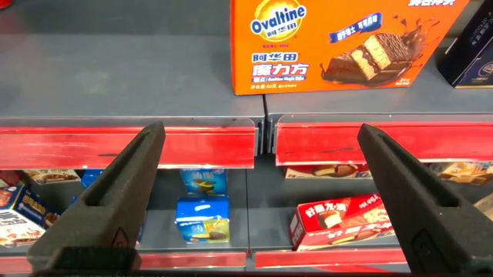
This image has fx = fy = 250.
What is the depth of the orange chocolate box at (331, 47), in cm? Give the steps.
Actual size ≈ 17.5 cm
Edge pixels: (231, 47), (435, 47)
Size in the image = 435 - 231 = 204 px
Depth = focal length × actual size / size in the image = 250 × 17.5 / 204 = 21.4 cm
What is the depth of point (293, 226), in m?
0.518
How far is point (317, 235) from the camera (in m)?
0.470
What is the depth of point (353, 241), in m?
0.530
